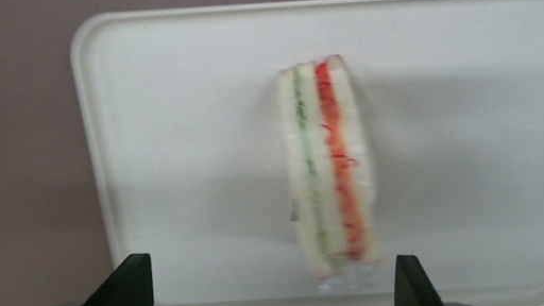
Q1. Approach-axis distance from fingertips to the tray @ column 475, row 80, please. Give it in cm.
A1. 15.5 cm.

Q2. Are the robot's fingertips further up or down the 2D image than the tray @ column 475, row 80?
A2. Down.

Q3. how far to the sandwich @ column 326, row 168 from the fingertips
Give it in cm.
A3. 8.6 cm.

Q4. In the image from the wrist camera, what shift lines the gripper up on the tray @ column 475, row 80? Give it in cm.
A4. 13.8 cm to the right, 6.3 cm up.

